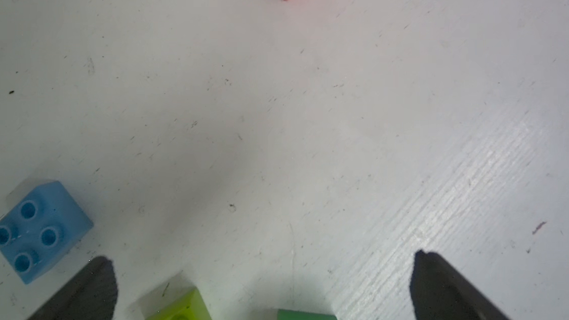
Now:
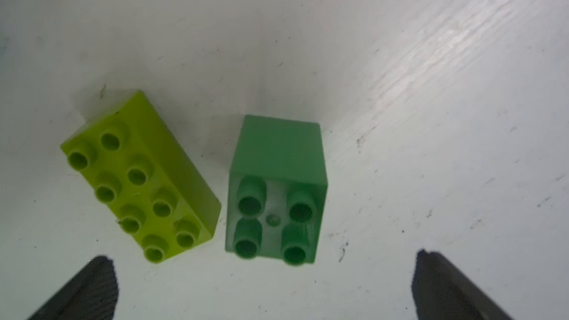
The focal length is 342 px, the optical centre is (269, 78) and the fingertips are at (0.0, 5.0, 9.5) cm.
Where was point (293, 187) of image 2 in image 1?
out of view
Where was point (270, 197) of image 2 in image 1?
out of view
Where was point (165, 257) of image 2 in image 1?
out of view
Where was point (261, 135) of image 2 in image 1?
out of view
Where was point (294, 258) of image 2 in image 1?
out of view
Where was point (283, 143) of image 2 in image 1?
out of view
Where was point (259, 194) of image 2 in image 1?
out of view
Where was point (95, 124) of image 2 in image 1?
[168, 318]
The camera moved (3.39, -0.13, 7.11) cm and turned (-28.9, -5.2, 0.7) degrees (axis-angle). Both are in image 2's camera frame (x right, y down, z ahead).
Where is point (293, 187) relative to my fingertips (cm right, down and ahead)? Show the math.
In image 1: out of view, so can't triangulate
Depth by eye ≈ 10.8 cm
Right of the camera ≈ 0.8 cm
Down from the camera ≈ 3.2 cm
Offset = (right, down, depth) - fingertips = (0.8, 3.2, 10.8) - (0.0, 5.0, 9.5) = (0.8, -1.8, 1.3) cm
Between the fingers? no
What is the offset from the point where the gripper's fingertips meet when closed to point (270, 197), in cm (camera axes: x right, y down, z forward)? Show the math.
In image 1: out of view, so can't triangulate
Depth by eye ≈ 11.0 cm
Right of the camera ≈ 0.0 cm
Down from the camera ≈ 3.6 cm
Offset = (right, down, depth) - fingertips = (0.0, 3.6, 11.0) - (0.0, 5.0, 9.5) = (0.0, -1.4, 1.5) cm
Between the fingers? no
